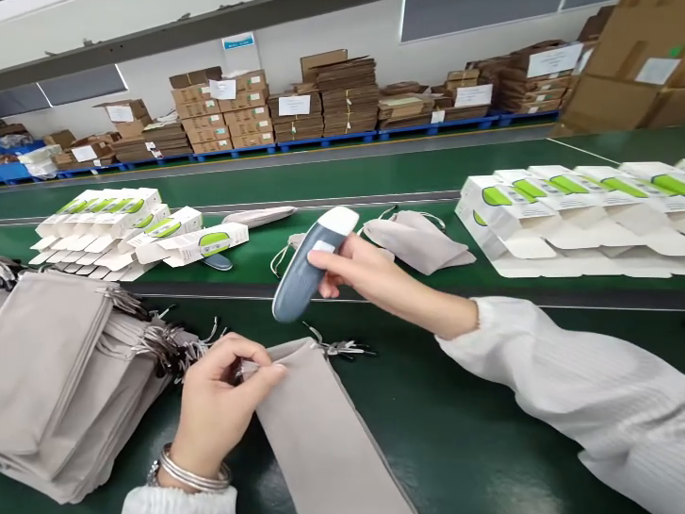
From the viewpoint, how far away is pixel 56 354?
0.222m

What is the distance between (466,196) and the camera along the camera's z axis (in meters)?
0.668

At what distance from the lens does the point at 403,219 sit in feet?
2.040

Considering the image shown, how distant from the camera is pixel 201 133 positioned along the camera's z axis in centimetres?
286.5

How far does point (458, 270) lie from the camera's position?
1.908 ft

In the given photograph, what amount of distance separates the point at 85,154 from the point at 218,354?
4552 millimetres

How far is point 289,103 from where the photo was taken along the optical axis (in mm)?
2812

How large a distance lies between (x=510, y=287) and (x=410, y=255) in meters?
0.143

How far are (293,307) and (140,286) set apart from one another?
15.32 inches

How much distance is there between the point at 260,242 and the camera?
639mm

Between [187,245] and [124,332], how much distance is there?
0.253 m

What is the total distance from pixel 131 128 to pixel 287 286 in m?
4.014

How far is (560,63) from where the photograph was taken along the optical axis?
103.84 inches

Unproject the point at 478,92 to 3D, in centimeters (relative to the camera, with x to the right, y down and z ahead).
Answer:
(115.2, -194.7, 300.8)

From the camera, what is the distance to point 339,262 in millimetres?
298

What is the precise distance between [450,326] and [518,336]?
0.044m

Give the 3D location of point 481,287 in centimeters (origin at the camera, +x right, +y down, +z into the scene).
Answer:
(19.3, 5.6, 55.6)

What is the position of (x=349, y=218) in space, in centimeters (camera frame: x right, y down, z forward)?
(0.6, -5.2, 32.5)
